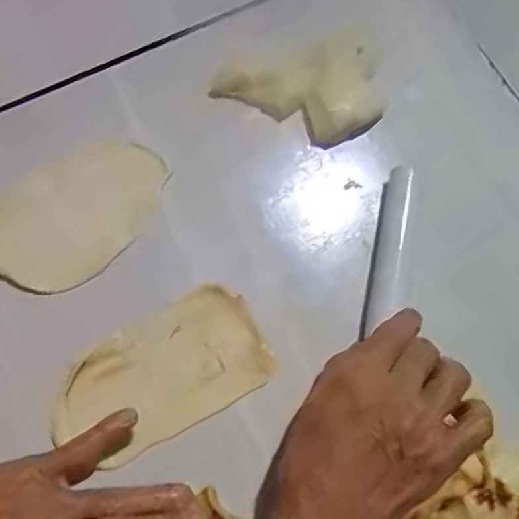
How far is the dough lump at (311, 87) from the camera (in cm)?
40.5
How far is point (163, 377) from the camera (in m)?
0.348
